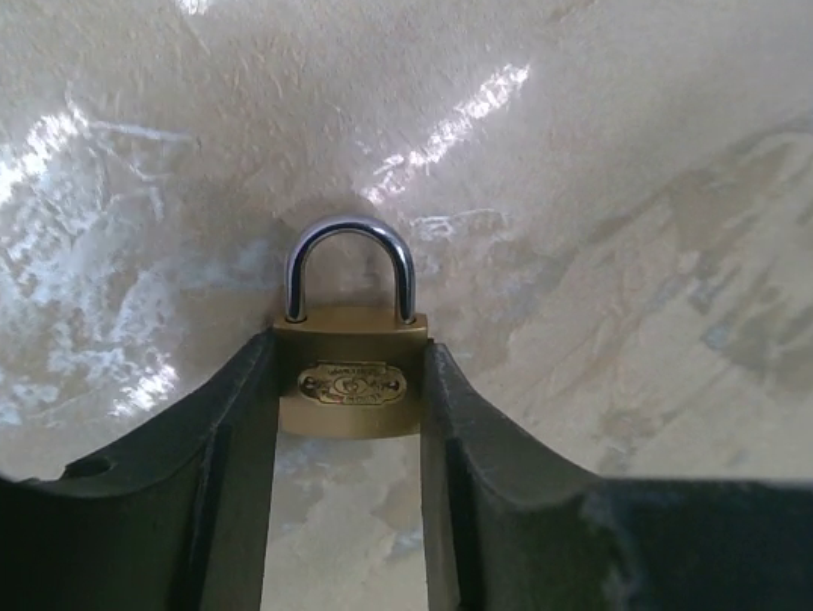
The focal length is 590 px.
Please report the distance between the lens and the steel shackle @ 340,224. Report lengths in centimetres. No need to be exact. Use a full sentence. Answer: Seen from the camera, the steel shackle @ 340,224 lies at a depth of 14 centimetres.
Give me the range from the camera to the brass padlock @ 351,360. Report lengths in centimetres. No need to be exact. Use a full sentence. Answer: Relative to the camera, the brass padlock @ 351,360 sits at a depth of 14 centimetres.
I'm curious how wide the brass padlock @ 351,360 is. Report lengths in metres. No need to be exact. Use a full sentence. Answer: Edge to edge, the brass padlock @ 351,360 spans 0.04 metres.
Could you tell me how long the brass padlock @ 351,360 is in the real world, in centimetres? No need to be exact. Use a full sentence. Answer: The object referred to as the brass padlock @ 351,360 is roughly 6 centimetres long.
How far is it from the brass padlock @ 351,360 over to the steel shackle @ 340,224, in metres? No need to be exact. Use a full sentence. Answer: The estimated distance from the steel shackle @ 340,224 to the brass padlock @ 351,360 is 0.03 metres.
